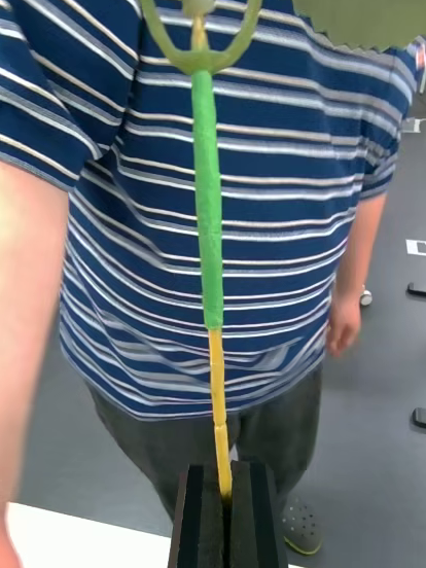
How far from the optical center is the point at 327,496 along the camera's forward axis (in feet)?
3.858

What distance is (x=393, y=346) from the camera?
5.225 feet

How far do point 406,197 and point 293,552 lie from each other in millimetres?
2175

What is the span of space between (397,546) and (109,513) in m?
0.792

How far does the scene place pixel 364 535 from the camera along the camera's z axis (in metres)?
1.094

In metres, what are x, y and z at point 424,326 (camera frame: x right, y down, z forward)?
(0.876, 0.177, 1.659)

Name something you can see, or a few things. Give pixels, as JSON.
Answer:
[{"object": "striped shirt", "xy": [286, 232]}, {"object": "flower stem", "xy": [208, 252]}]

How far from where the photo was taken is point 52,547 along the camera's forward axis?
461mm

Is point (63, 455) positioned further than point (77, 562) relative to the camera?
Yes

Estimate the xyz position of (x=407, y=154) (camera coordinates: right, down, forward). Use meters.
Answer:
(1.503, -0.997, 3.052)

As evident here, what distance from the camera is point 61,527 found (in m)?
0.479

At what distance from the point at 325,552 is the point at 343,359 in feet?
2.209

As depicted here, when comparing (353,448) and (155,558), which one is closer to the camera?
(155,558)

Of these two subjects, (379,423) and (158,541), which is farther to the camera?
(379,423)

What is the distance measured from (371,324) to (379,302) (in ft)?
0.511

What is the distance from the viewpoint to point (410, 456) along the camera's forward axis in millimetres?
1250

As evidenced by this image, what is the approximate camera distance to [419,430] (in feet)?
4.306

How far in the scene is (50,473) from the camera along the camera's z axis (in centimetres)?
127.5
